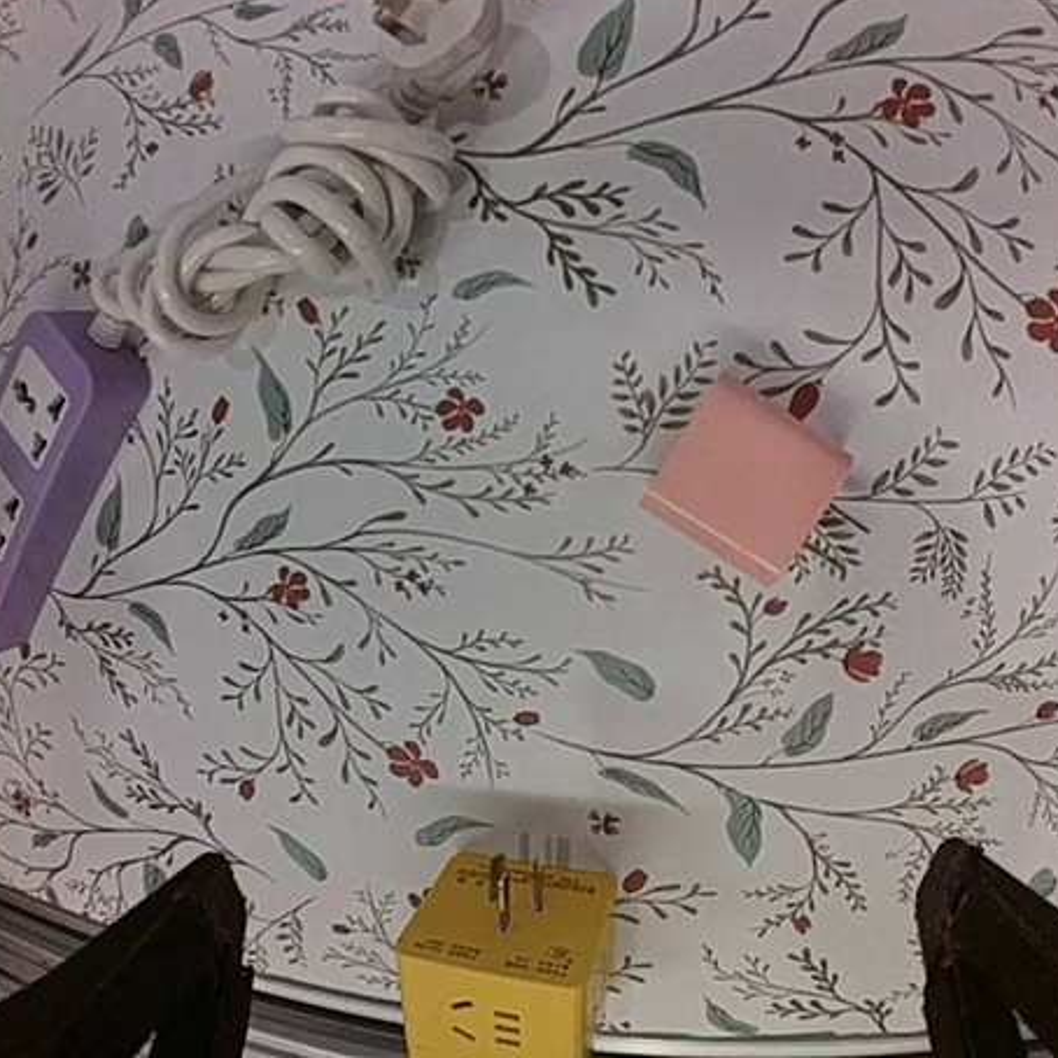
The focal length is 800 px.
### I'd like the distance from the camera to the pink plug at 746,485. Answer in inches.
7.8 inches

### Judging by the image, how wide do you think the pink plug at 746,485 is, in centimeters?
4.0 centimeters

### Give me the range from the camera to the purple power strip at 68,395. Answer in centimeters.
23.8 centimeters

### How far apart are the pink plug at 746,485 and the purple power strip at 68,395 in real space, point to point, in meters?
0.225 meters

